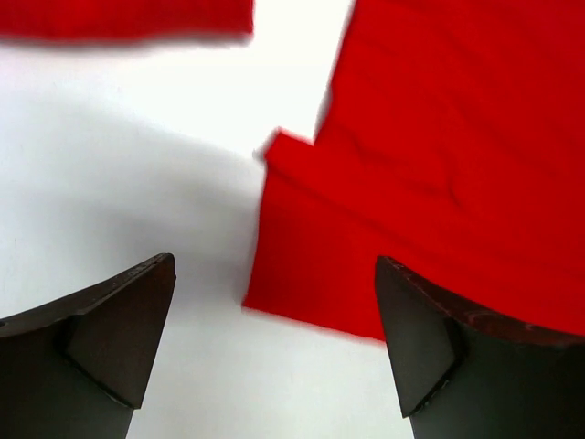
Query: Of the two, the spot at pixel (176, 76) and the spot at pixel (90, 340), which one is farther back? Return JSON.
Result: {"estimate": "spot at pixel (176, 76)"}
Query: How far is the spot at pixel (451, 392) from me, looking through this camera? I need it in centimetres. Return JSON.
Result: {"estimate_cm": 8.0}
Query: Give the depth of the spot at pixel (241, 46) relative to the camera. I need it in centimetres. Return JSON.
Result: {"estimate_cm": 22.6}
Query: What is the direct line distance between the spot at pixel (196, 73) and the spot at pixel (90, 340)? I need it in centimetres. Return JSON.
Result: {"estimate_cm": 18.6}
